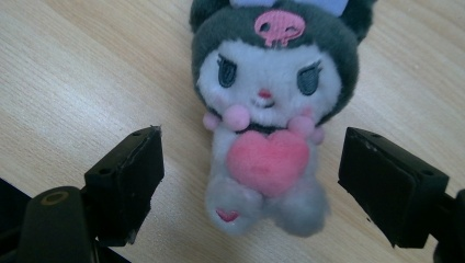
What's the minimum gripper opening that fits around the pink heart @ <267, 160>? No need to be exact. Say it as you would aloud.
One inch

